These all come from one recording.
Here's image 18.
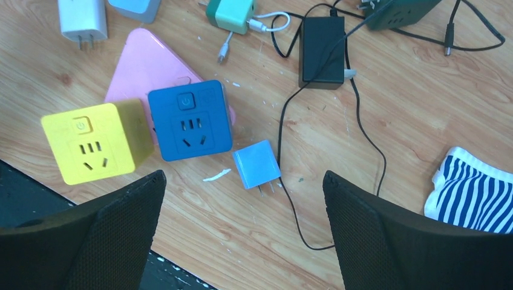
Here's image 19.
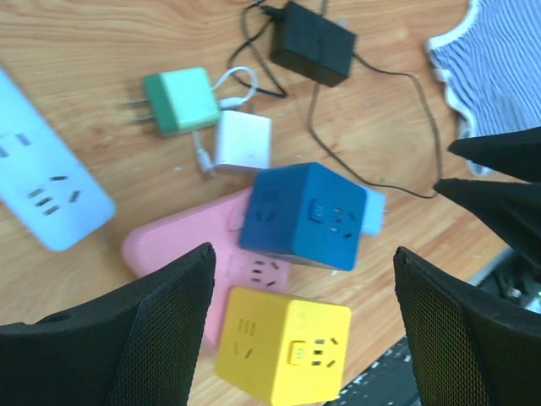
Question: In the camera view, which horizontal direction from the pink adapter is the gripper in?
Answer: right

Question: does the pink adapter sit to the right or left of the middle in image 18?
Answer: left

